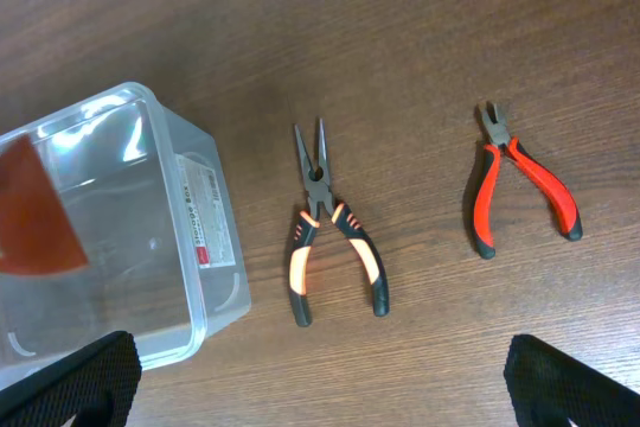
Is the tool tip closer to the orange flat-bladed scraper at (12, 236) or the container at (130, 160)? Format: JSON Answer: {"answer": "orange flat-bladed scraper"}
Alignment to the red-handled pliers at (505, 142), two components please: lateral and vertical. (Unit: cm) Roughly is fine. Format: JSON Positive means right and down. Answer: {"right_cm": 13, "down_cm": 0}
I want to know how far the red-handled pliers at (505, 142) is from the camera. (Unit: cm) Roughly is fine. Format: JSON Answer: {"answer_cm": 28}
